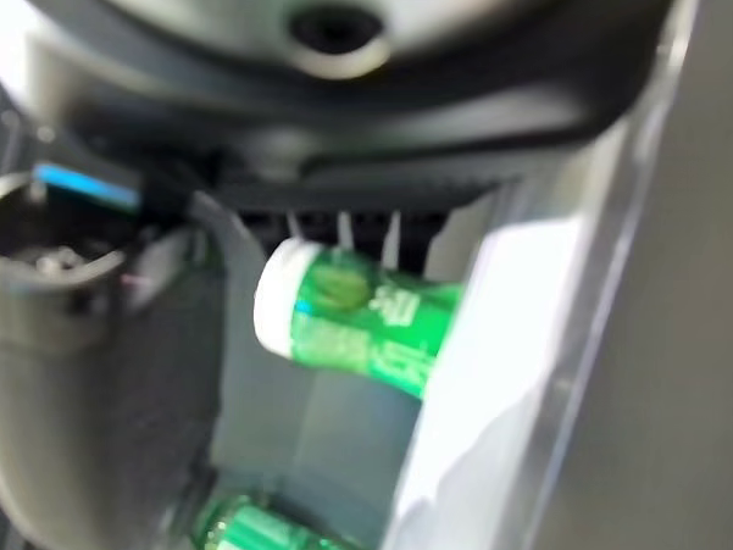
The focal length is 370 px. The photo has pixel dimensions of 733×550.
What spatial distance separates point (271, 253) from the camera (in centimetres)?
16.7

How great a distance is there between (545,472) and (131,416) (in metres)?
0.121

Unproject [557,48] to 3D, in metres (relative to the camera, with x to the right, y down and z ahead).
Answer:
(0.022, -0.026, 0.043)

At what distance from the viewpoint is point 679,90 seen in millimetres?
291

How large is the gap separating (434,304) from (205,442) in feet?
0.301

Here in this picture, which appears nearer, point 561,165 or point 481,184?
point 481,184

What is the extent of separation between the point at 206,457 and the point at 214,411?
0.63 inches

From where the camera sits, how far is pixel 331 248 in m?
0.162

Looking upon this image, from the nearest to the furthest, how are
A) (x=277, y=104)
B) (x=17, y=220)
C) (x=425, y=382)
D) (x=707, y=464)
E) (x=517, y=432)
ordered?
(x=277, y=104) → (x=17, y=220) → (x=517, y=432) → (x=425, y=382) → (x=707, y=464)

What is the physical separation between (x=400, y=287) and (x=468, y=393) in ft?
0.170

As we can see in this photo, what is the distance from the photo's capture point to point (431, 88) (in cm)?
4.6

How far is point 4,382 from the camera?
61mm

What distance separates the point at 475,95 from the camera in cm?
4.7

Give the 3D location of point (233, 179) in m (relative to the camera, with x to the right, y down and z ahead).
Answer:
(-0.024, -0.017, 0.067)

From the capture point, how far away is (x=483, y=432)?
0.111 m

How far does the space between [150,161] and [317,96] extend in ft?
0.107

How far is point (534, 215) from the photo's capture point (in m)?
0.116

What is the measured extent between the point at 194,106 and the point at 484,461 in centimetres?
11.6

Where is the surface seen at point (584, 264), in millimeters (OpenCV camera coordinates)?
(69, -3, 118)

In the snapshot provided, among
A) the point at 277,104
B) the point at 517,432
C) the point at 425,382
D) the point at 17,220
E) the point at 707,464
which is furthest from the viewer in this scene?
the point at 707,464

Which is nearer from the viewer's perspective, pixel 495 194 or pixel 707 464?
pixel 495 194

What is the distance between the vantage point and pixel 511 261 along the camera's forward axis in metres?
0.116

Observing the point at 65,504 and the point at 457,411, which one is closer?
the point at 65,504
